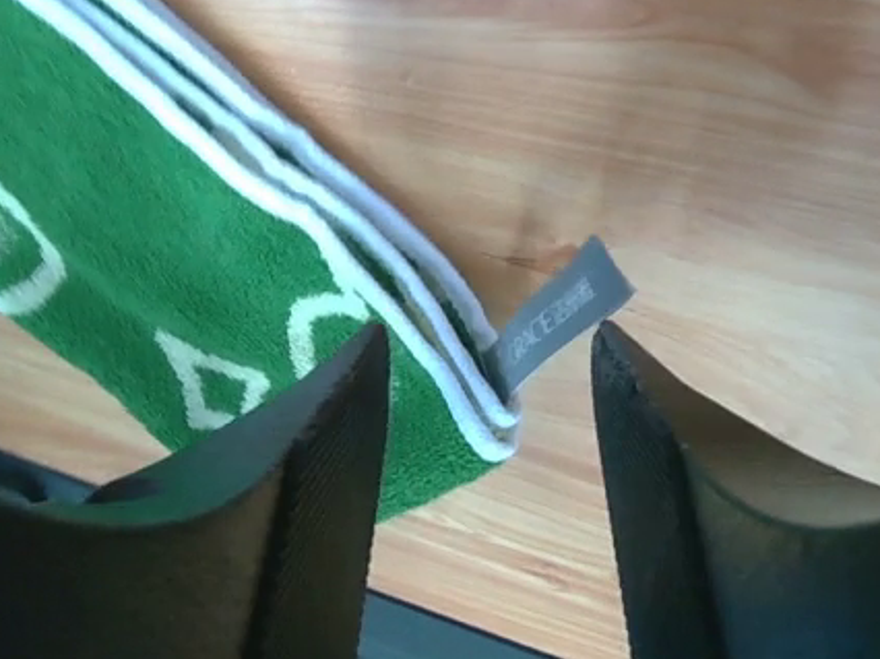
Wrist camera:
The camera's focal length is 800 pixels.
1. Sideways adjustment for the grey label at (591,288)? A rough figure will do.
right by 2 cm
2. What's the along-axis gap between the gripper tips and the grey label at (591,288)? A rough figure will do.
2 cm
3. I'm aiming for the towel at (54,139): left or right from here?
left
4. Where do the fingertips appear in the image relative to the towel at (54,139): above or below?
below
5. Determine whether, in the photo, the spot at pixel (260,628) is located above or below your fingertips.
below
